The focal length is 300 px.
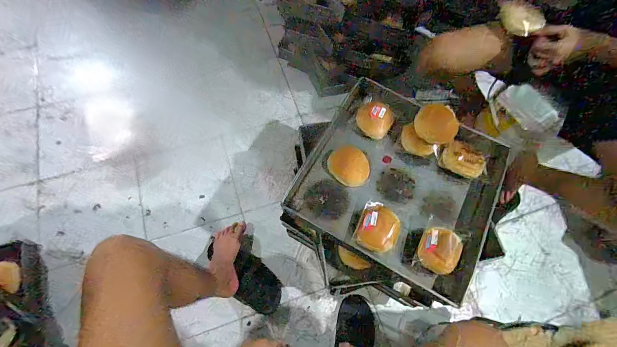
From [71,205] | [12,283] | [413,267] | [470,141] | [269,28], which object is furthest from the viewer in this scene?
[269,28]

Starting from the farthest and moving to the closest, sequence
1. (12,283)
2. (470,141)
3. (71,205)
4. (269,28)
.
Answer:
(269,28) > (71,205) > (12,283) > (470,141)

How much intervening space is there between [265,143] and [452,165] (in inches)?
25.50

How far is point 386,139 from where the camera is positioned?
78.4cm

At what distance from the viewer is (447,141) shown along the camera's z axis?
2.497 feet

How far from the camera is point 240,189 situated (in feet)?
3.415

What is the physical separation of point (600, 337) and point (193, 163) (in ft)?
3.643

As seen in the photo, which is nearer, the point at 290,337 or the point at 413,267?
the point at 413,267

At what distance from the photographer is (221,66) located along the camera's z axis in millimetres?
1300

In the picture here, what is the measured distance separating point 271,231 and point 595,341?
0.776 meters

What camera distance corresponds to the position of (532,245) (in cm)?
105.6

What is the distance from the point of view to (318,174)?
73.7 centimetres

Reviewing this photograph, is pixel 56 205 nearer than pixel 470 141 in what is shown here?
No

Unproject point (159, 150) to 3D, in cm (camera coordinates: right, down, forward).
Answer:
(-54.2, -8.5, 107.8)

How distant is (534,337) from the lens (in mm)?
582

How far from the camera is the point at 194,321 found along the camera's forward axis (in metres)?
0.851

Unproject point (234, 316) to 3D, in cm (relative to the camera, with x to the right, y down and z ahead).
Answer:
(-21.6, 41.8, 88.0)

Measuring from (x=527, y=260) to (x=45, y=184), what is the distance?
1.657 m

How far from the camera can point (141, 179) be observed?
1.024m

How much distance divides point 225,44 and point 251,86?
0.746 ft

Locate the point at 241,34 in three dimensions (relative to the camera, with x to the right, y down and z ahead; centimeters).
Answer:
(-28.7, -59.3, 127.1)

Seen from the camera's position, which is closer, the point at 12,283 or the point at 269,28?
the point at 12,283

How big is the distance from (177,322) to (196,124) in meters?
0.687
